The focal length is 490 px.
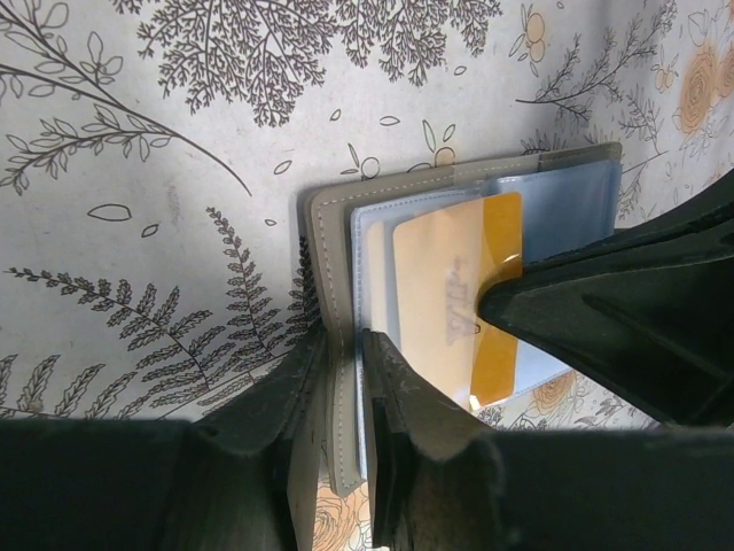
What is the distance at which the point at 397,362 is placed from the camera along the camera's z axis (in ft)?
0.367

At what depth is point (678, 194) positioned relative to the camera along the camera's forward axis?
0.292 m

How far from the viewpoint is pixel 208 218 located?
0.120 metres

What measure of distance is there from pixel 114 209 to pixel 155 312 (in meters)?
0.027

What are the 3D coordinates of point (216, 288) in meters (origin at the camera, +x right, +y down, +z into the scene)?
(-0.039, 0.003, 0.127)

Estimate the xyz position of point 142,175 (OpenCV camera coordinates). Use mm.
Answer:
(-50, -22, 108)

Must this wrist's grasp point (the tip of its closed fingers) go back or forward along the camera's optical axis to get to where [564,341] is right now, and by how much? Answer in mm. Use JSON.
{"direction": "forward", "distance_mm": 29}

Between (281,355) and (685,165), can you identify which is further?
(685,165)

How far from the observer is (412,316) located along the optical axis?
6.42 inches

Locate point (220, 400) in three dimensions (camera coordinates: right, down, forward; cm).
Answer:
(-4.1, 3.5, 13.6)

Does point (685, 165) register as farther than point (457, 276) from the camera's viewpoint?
Yes

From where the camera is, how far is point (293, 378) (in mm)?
100

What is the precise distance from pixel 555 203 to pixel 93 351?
0.555 ft

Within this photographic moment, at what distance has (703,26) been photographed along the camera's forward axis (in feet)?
0.843

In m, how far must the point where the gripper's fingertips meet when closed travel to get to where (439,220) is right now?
0.049

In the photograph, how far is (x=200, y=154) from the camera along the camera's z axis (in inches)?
4.53

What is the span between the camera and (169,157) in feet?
0.365

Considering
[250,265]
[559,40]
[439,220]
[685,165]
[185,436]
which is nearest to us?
[185,436]

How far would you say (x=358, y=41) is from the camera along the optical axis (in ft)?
0.439

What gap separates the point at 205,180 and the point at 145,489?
0.318 ft

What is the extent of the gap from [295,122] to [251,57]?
0.019 metres

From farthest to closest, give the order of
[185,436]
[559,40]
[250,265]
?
[559,40] → [250,265] → [185,436]

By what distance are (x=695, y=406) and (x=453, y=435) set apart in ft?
0.441

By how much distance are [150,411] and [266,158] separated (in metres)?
0.071

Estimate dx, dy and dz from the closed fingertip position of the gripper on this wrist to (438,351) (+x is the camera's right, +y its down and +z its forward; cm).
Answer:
(3.2, 0.7, 2.7)

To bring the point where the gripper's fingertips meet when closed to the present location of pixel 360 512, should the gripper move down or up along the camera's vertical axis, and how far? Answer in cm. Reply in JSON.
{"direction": "down", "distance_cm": 7.0}

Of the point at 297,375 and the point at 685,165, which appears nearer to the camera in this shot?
the point at 297,375
